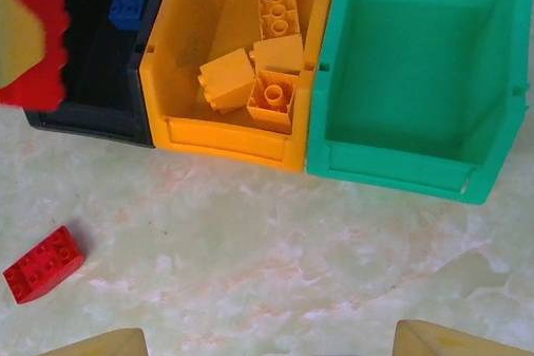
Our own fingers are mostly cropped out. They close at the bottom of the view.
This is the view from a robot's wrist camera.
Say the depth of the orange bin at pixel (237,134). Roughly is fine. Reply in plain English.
Measured from the camera, the orange bin at pixel (237,134) is 297 mm away.

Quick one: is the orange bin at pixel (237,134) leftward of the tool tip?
yes

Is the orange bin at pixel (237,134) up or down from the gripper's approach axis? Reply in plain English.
For pointing at the orange bin at pixel (237,134), the required vertical shift in the end effector's frame is down.

